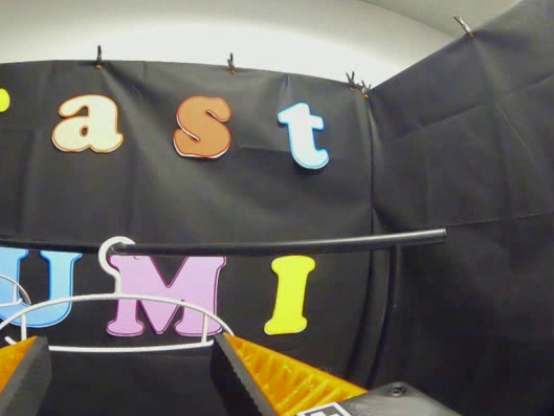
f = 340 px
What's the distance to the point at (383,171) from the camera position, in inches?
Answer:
52.1 inches.
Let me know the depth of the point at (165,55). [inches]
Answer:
43.7 inches.
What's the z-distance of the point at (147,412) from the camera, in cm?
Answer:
82.7 centimetres.
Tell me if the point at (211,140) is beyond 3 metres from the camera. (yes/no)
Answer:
No.
